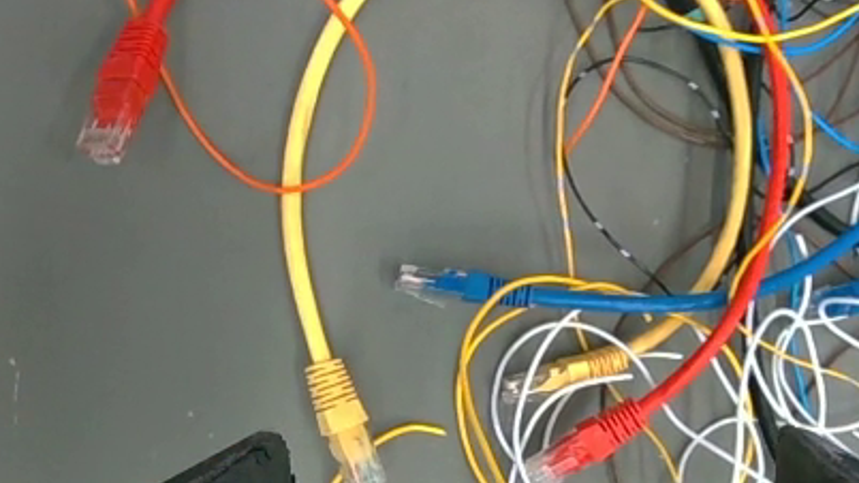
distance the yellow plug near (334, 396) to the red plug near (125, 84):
106 mm
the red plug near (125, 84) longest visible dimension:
44 mm
